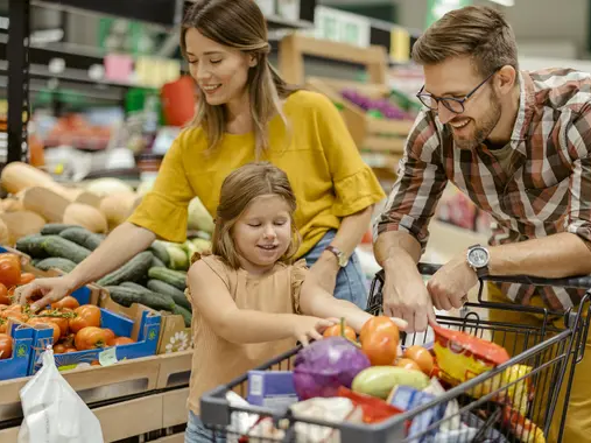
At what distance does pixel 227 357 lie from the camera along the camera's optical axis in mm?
2139

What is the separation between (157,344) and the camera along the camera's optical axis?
2876 mm

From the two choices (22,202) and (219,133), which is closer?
(219,133)

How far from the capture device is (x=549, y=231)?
224 cm

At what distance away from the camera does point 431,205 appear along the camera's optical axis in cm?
236

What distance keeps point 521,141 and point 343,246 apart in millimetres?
647

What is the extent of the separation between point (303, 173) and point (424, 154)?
17.4 inches

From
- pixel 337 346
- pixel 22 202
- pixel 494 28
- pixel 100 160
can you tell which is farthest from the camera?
pixel 100 160

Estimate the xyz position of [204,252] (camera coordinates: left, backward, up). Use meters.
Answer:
(0.24, -2.26, -0.08)

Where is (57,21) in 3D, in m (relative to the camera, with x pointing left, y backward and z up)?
(5.33, -19.06, 4.48)

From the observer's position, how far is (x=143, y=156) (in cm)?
541

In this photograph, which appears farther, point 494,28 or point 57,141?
point 57,141

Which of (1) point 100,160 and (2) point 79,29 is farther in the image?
(2) point 79,29

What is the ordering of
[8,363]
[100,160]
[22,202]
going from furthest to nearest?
1. [100,160]
2. [22,202]
3. [8,363]

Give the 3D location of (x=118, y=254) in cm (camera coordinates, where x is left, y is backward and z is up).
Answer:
(57, -273, -11)

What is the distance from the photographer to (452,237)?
5.21 m

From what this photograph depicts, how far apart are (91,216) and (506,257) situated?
243 centimetres

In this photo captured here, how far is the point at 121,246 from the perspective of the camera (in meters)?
2.74

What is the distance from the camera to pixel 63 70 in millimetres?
8431

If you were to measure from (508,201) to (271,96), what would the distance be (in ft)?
2.63

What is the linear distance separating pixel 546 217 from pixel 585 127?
0.29 metres

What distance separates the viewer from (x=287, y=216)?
215 centimetres

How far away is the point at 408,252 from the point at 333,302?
308mm
